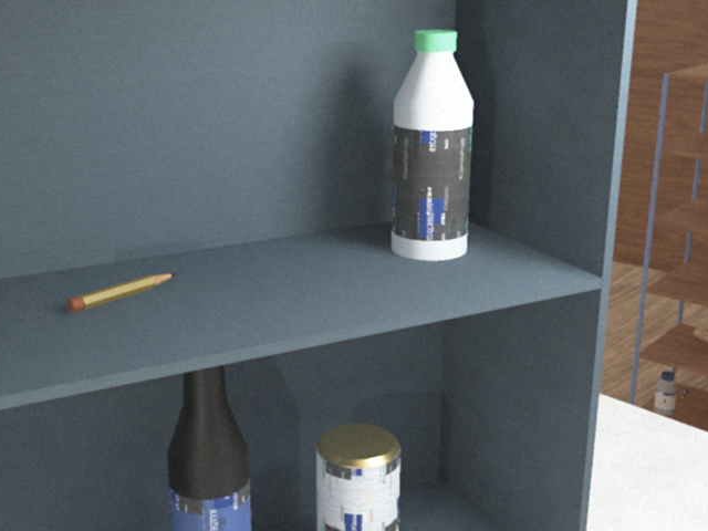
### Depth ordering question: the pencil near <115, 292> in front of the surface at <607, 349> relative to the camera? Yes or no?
Yes.

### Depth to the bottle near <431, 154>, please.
28 inches.

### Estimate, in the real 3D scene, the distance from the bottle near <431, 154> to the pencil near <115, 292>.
10 inches.

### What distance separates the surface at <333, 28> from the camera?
29 inches.

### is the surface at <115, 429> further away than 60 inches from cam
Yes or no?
No.

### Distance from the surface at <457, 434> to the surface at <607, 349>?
78 inches.

